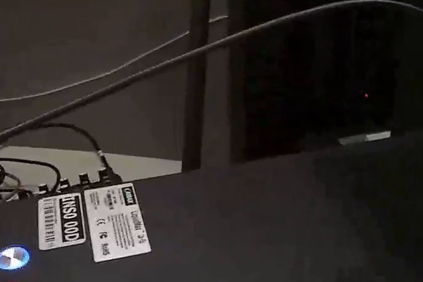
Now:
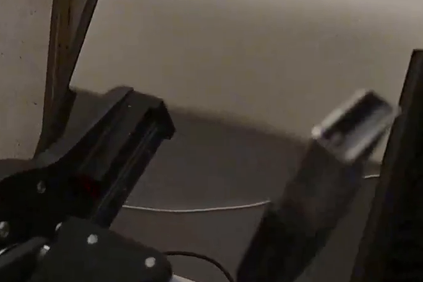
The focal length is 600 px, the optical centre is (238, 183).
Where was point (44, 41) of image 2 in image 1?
out of view
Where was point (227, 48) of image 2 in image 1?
out of view
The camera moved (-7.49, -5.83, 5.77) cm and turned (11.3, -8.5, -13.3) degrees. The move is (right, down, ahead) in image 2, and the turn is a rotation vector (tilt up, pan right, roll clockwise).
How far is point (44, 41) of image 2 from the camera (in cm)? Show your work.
In image 1: out of view, so can't triangulate
Estimated depth ≈ 88.7 cm
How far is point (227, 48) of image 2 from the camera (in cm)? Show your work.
In image 1: out of view, so can't triangulate
Estimated depth ≈ 80.4 cm
